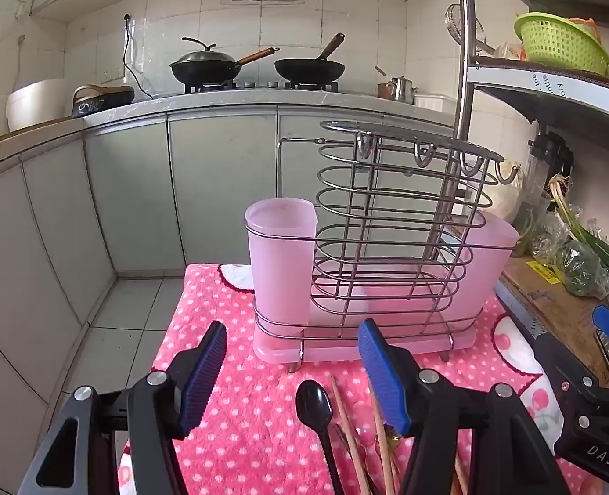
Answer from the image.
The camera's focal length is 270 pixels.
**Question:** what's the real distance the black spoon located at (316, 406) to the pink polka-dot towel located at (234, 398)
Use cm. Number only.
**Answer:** 8.3

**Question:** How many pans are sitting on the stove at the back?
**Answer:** There are two pans on the stove.

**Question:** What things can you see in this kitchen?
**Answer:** I can see a metal utensil holder with pink cups, a polka-dot cloth, a black spoon, wooden sticks, pans on a stove and a green basket.

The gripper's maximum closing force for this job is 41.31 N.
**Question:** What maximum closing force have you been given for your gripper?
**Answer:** 41.31 N

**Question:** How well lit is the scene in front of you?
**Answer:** Evenly and fairly brightly lit

